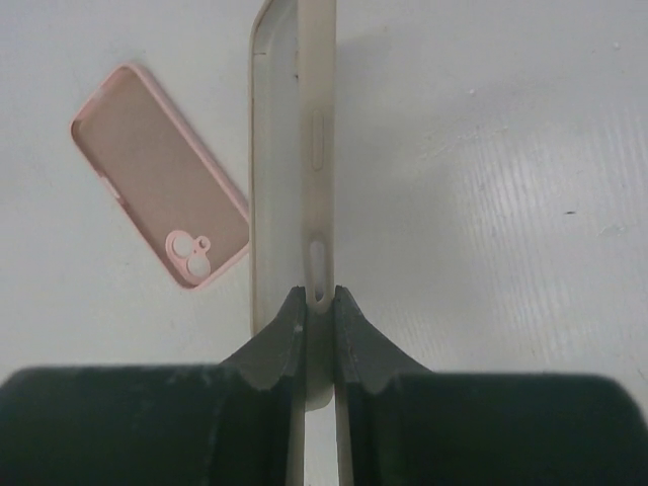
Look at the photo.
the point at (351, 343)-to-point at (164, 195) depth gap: 178 mm
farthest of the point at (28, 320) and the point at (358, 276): the point at (28, 320)
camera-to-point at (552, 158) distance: 206 mm
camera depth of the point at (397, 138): 224 mm
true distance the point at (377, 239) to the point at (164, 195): 147 mm
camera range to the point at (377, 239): 237 mm
